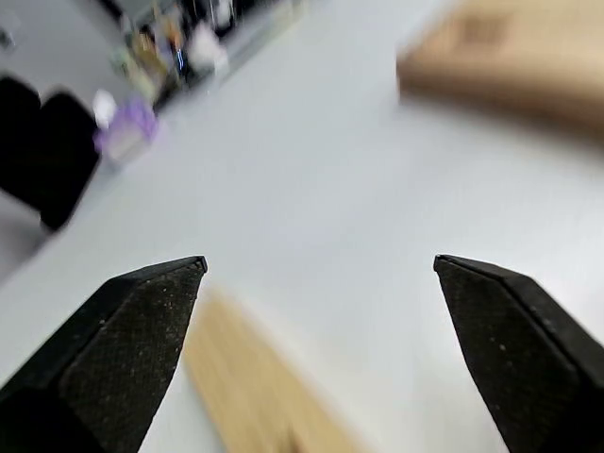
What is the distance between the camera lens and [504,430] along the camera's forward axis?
65 millimetres

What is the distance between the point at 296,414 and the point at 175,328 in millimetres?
64

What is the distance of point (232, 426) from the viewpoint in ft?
0.400

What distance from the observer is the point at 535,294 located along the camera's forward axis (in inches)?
2.41

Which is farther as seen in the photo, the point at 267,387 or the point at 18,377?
the point at 267,387

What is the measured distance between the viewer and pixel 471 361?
0.077 meters

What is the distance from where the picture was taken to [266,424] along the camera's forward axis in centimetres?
11.6

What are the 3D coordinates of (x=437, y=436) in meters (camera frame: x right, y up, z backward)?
(0.042, -0.063, -0.094)

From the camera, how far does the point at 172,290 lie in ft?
0.263

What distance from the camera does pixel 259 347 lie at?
144mm

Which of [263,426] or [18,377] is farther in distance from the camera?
[263,426]

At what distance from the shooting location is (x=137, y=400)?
0.064m

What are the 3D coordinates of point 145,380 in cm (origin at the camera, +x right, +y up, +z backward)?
(-3.8, -3.2, -6.7)

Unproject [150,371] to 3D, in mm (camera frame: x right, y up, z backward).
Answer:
(-38, -30, -69)

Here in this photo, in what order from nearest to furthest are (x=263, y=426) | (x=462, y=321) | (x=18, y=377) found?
(x=18, y=377) → (x=462, y=321) → (x=263, y=426)

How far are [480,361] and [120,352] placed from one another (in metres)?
0.085

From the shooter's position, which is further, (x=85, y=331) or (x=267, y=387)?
(x=267, y=387)

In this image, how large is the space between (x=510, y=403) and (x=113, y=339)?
86 millimetres

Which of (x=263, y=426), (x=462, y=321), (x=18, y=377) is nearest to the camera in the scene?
(x=18, y=377)

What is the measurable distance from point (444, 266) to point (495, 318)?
0.025 m

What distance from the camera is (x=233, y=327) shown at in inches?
6.32
